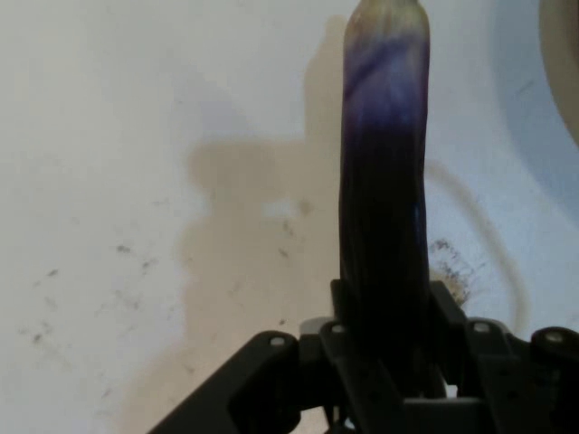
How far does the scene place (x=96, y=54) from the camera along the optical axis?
0.295 metres

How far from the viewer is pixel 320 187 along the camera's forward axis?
0.929 feet

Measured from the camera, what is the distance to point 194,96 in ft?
0.952

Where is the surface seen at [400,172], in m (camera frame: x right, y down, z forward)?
(0.031, -0.012, 0.155)

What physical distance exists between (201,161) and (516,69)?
16.6 centimetres

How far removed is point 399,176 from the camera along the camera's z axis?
0.508 ft

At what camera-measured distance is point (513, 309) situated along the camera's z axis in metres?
0.275

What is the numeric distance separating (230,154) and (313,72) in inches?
2.39

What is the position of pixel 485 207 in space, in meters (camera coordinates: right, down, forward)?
(0.098, -0.004, 0.276)

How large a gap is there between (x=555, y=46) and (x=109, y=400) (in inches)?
11.54

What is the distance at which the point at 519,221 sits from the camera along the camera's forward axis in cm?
27.4

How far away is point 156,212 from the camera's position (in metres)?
0.291

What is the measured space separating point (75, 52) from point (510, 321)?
266mm

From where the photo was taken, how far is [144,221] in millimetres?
292

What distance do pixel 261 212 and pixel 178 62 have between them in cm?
9.1

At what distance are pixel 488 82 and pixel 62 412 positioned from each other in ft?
0.926

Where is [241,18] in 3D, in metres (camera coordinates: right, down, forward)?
(-0.026, -0.104, 0.289)

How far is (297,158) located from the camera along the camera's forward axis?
285 millimetres
